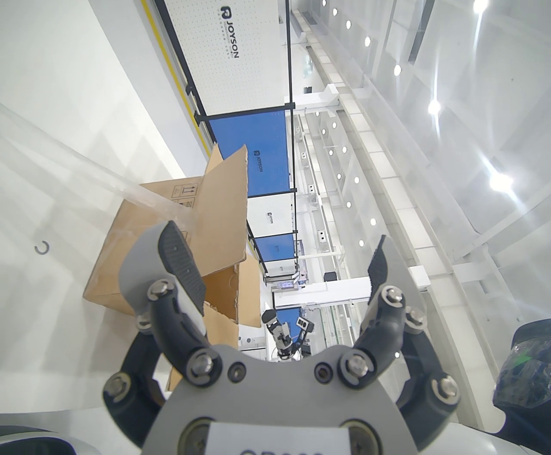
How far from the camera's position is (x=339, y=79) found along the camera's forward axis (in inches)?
252.27

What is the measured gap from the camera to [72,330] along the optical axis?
0.268 meters

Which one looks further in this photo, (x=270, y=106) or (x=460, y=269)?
(x=460, y=269)

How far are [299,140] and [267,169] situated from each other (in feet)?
14.869

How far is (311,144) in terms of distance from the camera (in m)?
7.278

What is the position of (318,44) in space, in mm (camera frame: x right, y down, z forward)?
(1307, -6497, 6990)

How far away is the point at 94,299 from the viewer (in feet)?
0.977

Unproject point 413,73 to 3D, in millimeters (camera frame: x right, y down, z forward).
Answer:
(2827, -3293, 4157)

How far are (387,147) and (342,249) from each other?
3.226m

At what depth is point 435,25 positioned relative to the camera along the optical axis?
132.11 inches

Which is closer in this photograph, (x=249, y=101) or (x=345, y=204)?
(x=249, y=101)

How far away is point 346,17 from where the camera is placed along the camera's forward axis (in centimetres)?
578.6

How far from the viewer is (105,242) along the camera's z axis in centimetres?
34.4

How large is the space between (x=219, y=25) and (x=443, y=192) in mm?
4592

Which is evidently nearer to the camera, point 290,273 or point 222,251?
point 222,251

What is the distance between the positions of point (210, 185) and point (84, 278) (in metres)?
0.242

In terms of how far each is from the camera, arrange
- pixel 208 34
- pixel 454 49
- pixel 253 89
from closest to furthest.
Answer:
pixel 208 34 → pixel 253 89 → pixel 454 49

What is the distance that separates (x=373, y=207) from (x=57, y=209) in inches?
244.79

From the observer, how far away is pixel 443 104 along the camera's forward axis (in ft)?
11.991

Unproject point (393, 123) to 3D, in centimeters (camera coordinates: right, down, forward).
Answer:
(277.3, -256.9, 498.0)

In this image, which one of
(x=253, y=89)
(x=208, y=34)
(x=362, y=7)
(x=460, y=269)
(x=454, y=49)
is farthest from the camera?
(x=362, y=7)

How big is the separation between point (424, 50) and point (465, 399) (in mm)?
6694

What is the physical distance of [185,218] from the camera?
0.328 meters
